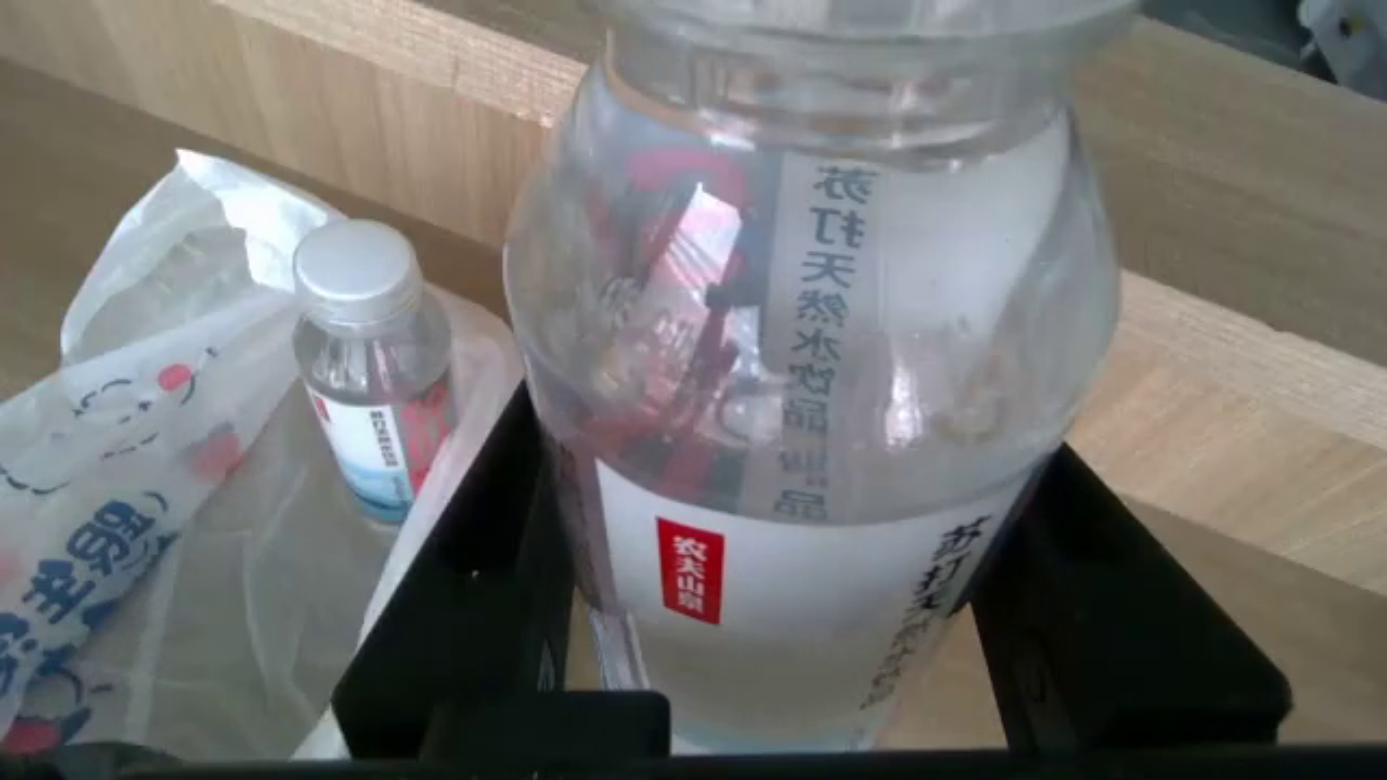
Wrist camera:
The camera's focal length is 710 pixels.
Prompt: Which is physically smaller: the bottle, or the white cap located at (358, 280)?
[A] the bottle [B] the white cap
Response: [B]

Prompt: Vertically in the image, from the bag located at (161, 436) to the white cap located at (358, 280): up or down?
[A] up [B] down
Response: [A]

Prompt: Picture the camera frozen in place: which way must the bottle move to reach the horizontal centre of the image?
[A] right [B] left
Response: [A]

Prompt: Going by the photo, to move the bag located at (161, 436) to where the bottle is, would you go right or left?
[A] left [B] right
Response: [B]

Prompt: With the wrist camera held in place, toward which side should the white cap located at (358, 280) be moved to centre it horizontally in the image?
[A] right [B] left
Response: [A]

